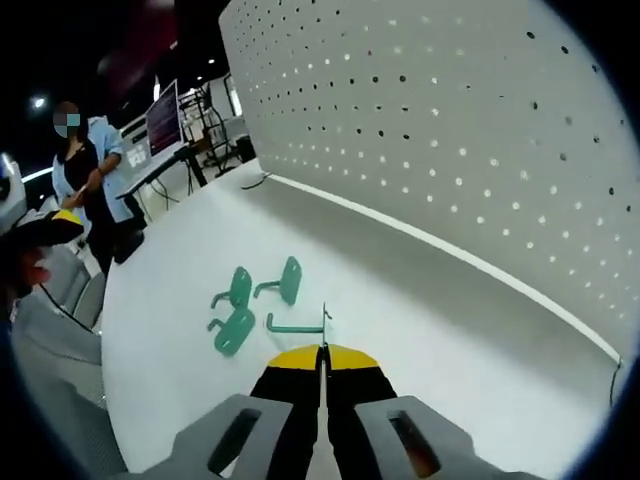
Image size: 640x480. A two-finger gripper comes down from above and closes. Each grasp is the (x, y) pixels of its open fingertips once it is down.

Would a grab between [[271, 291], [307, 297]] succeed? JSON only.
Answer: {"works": true}

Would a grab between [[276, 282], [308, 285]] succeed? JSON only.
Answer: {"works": true}

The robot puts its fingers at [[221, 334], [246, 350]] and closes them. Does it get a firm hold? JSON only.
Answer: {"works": true}

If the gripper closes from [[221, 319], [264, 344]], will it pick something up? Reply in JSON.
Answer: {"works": true}

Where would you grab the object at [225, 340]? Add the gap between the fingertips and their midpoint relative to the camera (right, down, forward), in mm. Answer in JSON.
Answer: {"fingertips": [[214, 368], [262, 300]], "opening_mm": 76, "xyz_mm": [-71, 72, 155]}

